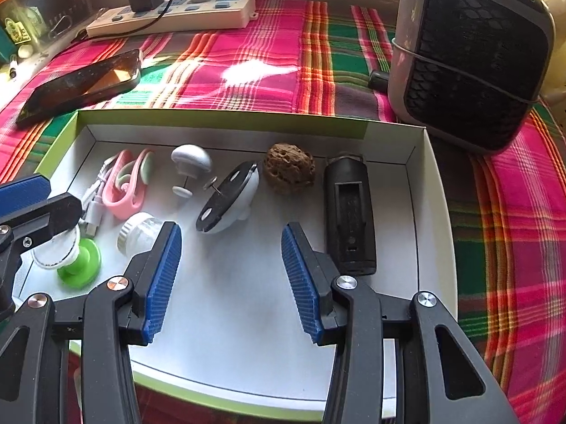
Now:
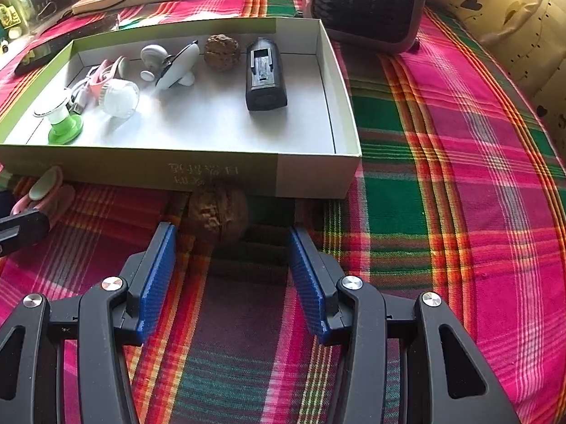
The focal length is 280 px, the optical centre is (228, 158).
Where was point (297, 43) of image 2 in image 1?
[386, 152]
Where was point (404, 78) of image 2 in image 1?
[496, 202]
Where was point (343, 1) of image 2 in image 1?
[449, 92]
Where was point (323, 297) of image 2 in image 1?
on the gripper
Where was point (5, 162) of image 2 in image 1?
hidden
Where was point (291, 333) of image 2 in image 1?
out of view
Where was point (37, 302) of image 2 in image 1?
on the gripper
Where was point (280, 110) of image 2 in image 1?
[363, 277]
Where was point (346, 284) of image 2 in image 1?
on the gripper
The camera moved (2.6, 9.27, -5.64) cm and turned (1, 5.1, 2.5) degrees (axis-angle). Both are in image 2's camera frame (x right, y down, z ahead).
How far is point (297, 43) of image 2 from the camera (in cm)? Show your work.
Match in image 1: (386, 152)
Lens distortion: too large to triangulate
Estimated depth ≈ 21.8 cm
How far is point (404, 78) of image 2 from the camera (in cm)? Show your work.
Match in image 1: (496, 202)
Lens distortion: too large to triangulate
Estimated depth ≈ 19.9 cm
